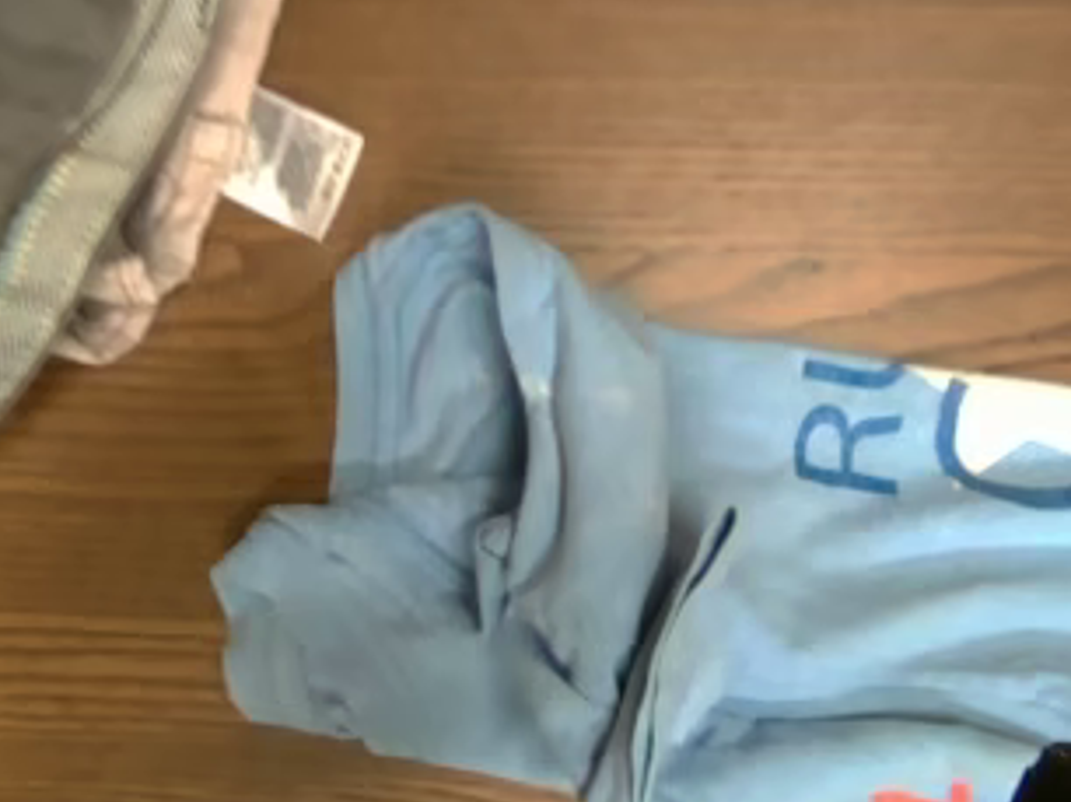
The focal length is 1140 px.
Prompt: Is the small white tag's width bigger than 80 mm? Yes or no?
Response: No

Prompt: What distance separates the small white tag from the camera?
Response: 365 mm

